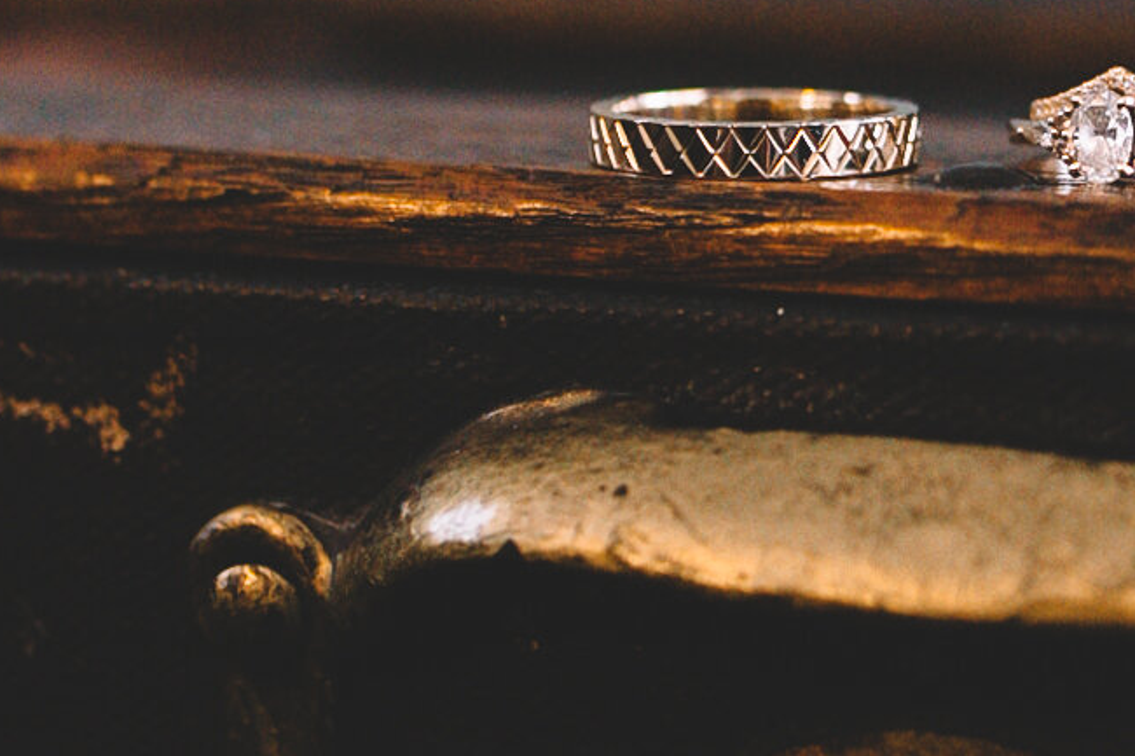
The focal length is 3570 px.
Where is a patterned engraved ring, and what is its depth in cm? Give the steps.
Position in the image: (758, 137)
Endpoints: (592, 137), (919, 137)
Apparent span = 919 − 592 = 327 px
Physical span ≈ 2.1 cm
Distance = focal length × physical span ÷ apparent span = 3570 × 2.1 ÷ 327 = 22.9 cm
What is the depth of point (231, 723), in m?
0.234
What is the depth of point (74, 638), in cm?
24.0
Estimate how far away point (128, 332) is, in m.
0.237
